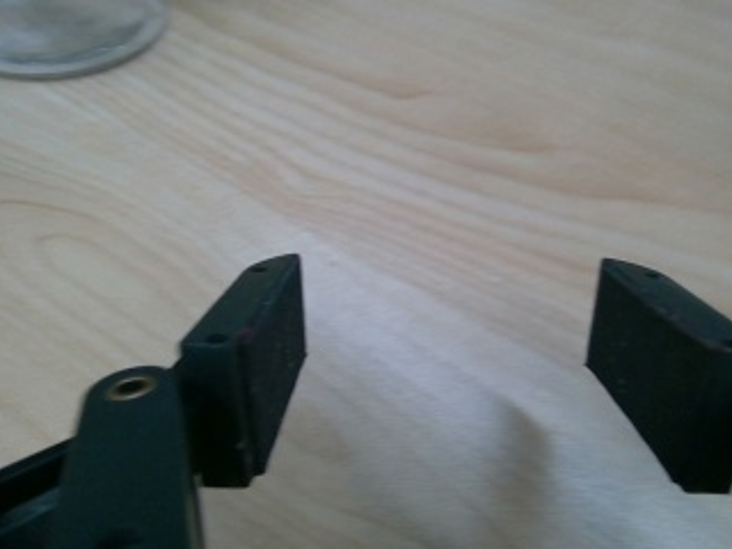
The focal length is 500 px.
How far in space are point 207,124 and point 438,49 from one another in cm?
10.1

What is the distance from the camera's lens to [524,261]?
14.2 cm

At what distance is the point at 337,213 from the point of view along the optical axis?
0.498ft

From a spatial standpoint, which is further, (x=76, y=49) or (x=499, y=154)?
(x=76, y=49)

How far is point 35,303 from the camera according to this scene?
0.434ft

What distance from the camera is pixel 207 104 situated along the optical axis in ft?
0.598

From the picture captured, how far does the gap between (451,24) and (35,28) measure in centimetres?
17.1

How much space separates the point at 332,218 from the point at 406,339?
0.151ft

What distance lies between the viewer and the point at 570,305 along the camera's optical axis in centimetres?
13.3

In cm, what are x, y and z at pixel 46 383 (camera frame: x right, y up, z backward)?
(-7.3, -2.5, -11.9)

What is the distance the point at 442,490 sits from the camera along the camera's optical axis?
4.14 inches

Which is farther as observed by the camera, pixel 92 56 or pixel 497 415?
pixel 92 56

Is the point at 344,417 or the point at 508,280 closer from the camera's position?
the point at 344,417

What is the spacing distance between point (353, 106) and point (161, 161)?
6.8 cm

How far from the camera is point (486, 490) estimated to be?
0.105 m

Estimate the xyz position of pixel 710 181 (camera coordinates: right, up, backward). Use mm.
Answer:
(120, 32, -164)

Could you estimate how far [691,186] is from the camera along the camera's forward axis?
0.531 feet

